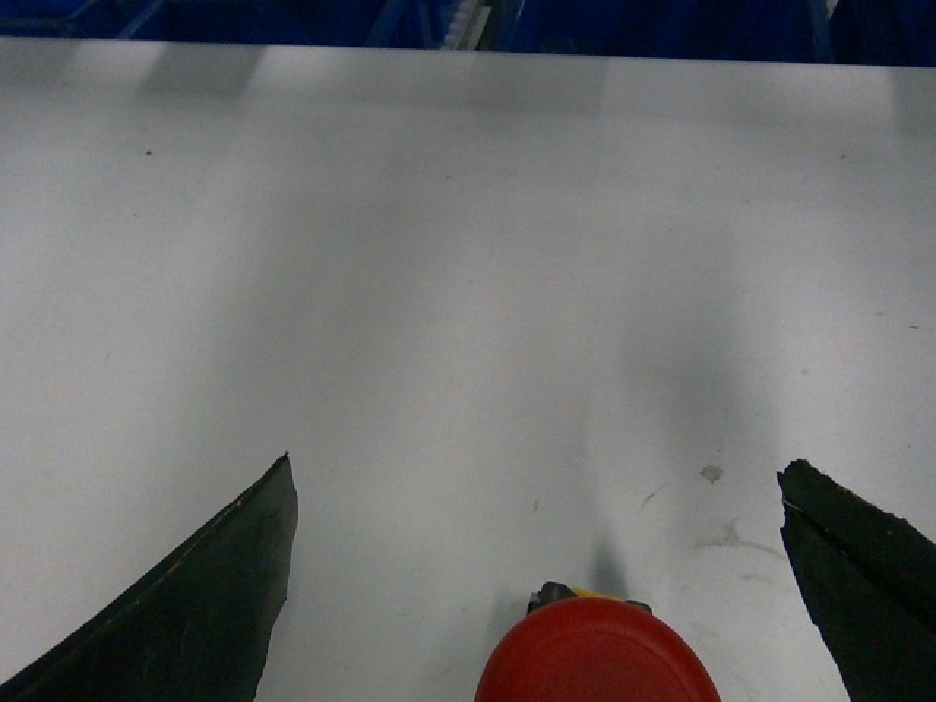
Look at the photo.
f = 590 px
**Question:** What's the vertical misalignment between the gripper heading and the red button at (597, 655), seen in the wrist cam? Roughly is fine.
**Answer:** Down 0.01 m.

